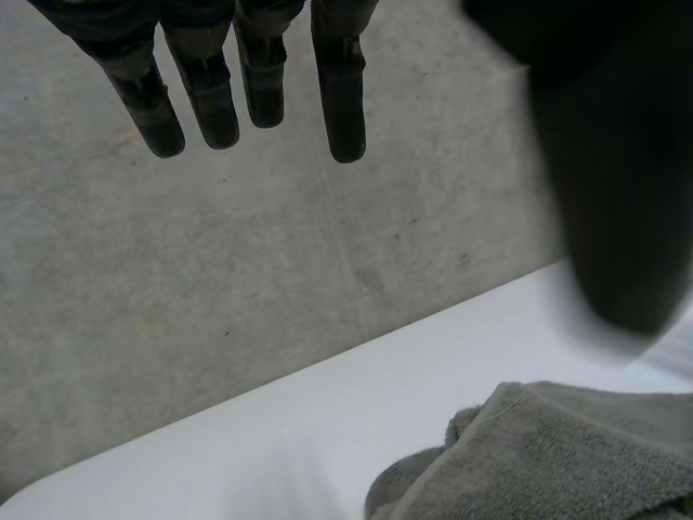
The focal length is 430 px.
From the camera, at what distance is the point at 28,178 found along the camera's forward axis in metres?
0.54

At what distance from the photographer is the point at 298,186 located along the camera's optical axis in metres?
0.65

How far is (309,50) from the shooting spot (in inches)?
24.46

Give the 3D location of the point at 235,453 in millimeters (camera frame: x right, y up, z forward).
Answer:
(-139, -236, 526)

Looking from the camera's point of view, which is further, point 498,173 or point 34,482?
point 498,173

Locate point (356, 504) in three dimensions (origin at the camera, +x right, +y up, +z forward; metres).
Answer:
(0.009, -0.233, 0.409)

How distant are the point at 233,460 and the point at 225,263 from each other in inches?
10.65

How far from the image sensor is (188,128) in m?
0.59

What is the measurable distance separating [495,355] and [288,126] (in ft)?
1.45

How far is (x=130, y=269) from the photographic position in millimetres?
594

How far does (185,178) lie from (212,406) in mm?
344

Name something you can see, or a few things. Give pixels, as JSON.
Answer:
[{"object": "towel", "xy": [552, 454]}]

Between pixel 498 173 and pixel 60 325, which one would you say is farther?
pixel 498 173

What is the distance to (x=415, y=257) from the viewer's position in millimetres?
725

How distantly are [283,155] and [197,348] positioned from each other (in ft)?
1.04

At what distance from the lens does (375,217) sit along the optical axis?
69.3 cm

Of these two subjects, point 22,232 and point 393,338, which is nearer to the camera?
point 22,232

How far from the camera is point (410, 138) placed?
2.274 feet
